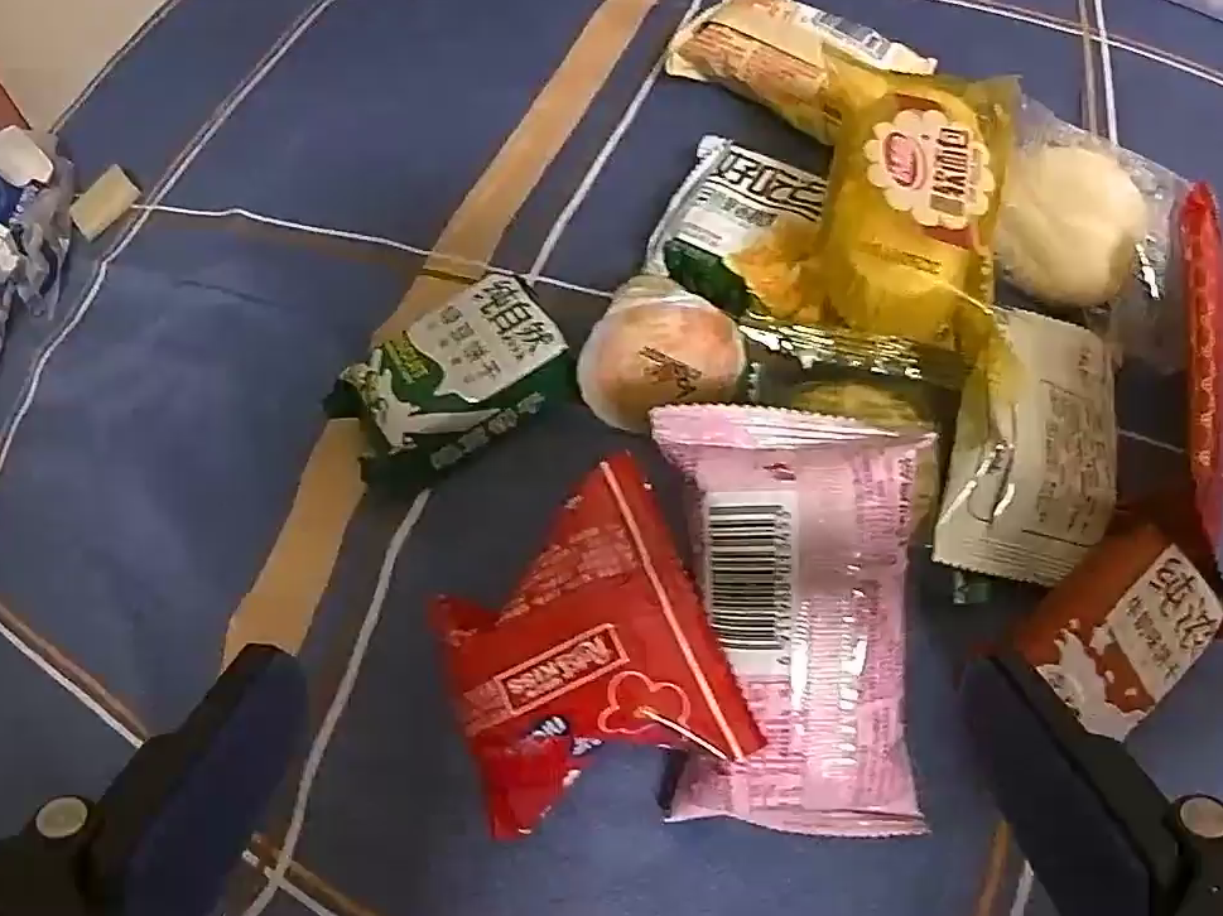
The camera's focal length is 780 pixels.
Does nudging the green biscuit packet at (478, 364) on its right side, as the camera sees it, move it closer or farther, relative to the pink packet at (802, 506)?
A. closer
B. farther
B
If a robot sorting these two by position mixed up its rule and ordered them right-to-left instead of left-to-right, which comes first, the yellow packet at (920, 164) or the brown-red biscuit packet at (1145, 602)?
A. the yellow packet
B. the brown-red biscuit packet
B
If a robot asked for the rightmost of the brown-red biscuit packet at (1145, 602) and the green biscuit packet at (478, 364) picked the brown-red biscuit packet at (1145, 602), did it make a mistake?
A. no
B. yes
A
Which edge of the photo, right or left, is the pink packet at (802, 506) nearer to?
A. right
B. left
A
